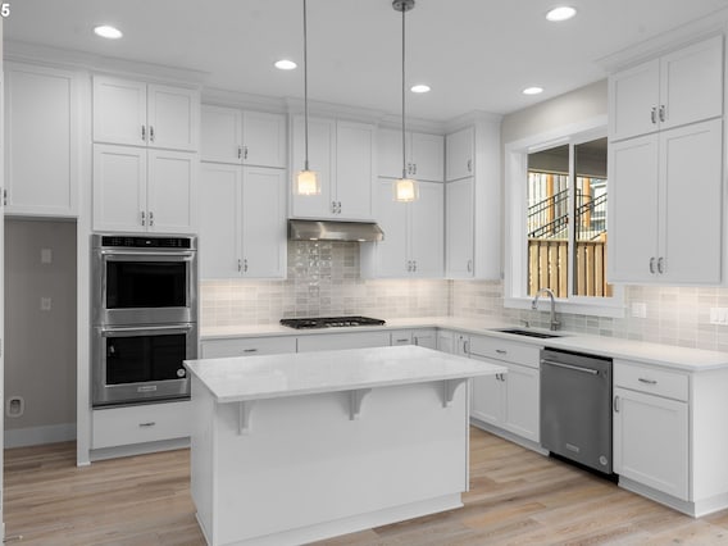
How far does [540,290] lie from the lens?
4784 millimetres

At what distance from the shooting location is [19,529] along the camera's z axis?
9.77 feet

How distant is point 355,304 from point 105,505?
294 cm

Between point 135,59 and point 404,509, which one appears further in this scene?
point 135,59

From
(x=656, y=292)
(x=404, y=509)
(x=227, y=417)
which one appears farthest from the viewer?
(x=656, y=292)

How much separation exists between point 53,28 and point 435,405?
3242mm

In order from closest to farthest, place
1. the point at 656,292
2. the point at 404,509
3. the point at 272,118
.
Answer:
1. the point at 404,509
2. the point at 656,292
3. the point at 272,118

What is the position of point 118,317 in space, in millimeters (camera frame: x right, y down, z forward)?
(-1766, 318, 4031)

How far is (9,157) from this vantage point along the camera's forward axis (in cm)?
373

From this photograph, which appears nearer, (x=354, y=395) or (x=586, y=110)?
(x=354, y=395)

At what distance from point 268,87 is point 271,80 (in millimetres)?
190

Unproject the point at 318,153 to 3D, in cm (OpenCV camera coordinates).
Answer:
(-41, -107, 503)

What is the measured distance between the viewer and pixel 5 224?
166 inches

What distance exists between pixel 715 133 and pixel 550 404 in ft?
6.70

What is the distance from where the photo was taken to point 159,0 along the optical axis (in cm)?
305

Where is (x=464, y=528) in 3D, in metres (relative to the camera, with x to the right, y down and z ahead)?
(0.54, 1.38, 3.03)

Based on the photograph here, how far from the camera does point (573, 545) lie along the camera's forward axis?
9.36 feet

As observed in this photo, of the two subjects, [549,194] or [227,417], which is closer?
[227,417]

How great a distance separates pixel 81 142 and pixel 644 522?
4.28 m

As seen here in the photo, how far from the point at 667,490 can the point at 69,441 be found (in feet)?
14.0

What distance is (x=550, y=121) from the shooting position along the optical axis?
4.80m

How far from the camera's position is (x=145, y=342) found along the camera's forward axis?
413 centimetres

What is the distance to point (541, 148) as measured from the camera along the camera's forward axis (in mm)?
5027
